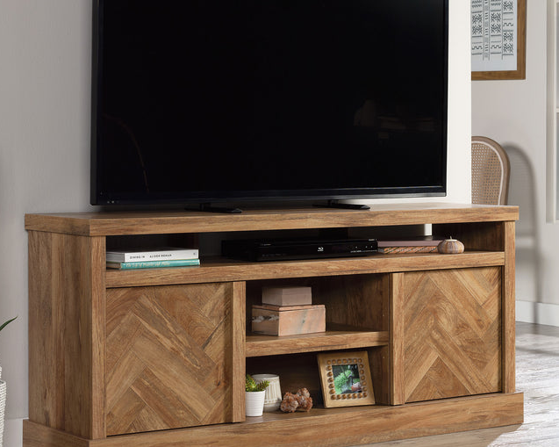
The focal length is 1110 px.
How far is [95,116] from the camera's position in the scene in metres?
3.18

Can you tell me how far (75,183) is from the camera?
11.3ft

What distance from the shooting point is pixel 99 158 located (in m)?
3.19

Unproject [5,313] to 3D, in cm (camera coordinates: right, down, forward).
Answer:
(-82, 27, 332)

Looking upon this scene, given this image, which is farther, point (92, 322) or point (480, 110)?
point (480, 110)

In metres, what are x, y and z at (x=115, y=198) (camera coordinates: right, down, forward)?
(-0.48, -0.07, 3.22)

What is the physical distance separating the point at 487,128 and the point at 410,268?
3.02 m

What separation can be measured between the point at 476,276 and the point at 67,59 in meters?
1.50

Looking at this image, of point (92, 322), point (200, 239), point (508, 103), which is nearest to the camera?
point (92, 322)

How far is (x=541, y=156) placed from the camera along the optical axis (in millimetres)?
6080

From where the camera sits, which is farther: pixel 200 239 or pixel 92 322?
pixel 200 239

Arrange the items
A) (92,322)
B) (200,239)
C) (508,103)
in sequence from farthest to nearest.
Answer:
(508,103), (200,239), (92,322)

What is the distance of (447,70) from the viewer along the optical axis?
12.5 feet

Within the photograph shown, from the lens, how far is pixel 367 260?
11.4 feet

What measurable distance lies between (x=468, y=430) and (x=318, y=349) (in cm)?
62

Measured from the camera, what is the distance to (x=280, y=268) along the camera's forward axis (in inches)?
130

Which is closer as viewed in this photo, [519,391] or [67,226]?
[67,226]

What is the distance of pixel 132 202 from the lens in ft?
10.6

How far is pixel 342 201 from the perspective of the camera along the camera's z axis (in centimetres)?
389

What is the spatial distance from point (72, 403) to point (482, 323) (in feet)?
4.60

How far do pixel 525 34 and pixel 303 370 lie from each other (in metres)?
3.12

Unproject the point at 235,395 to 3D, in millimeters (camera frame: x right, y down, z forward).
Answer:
(-128, 502, 3237)

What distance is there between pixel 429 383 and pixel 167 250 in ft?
3.35
